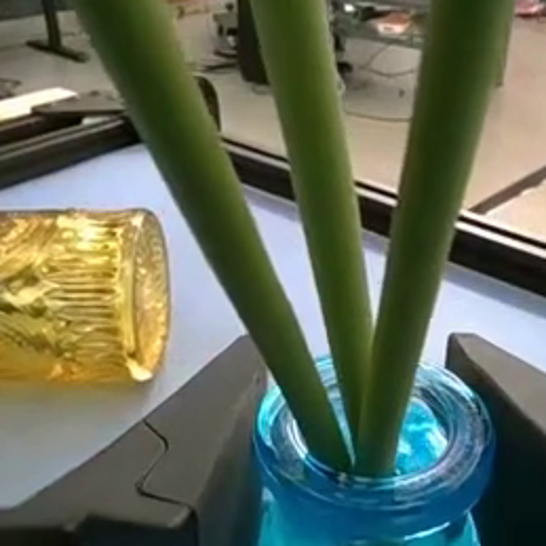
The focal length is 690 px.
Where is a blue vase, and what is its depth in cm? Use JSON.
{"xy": [365, 536], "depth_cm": 7.7}
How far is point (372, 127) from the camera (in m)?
2.92
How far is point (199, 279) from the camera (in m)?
0.32
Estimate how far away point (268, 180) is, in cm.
40.6
